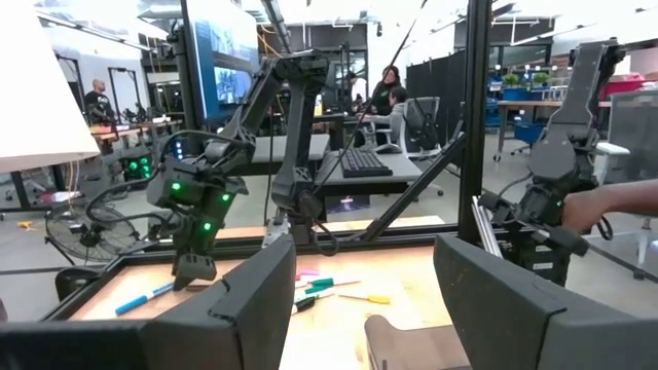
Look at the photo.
the point at 363,173 z-depth - 1.05 m.
sensor-to-point at 109,154 distance - 4.67 m.
proximity winner the point at 576,275 vs the point at 220,110 - The point at 220,110.
range to the point at 509,51 - 5.04 m.
the point at 399,128 distance to camera - 3.44 m.
